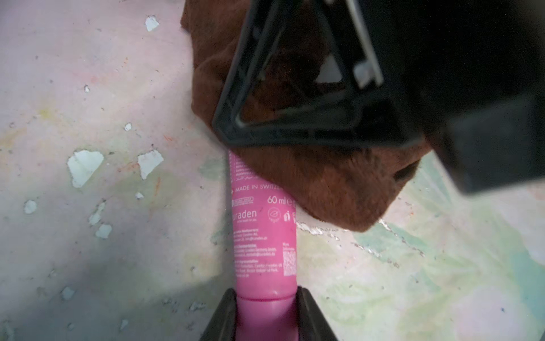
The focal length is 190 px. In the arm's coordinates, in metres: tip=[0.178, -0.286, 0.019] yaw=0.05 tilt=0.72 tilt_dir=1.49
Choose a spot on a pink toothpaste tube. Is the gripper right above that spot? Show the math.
Pink toothpaste tube: at (264, 236)
Spot straight below the gripper: (267, 289)
Error right in the image: about -0.003 m
Error up in the image: about 0.024 m
Image right, in the arm's axes = (cos(yaw), sin(yaw)) = (cos(0.05), sin(0.05)) = (0.999, 0.050)
Image up, in the arm's axes = (-sin(yaw), cos(yaw)) = (-0.050, 0.999)
Move = error right * image right + error up * image up = -0.003 * (0.999, 0.050) + 0.024 * (-0.050, 0.999) = (-0.004, 0.024) m
Goal = tip + move = (0.178, -0.286) + (-0.004, 0.024) = (0.174, -0.262) m
Distance to move = sqrt((-0.004)^2 + 0.024^2) = 0.024 m
Lined up (within 0.02 m)? 0.024 >= 0.02, so no
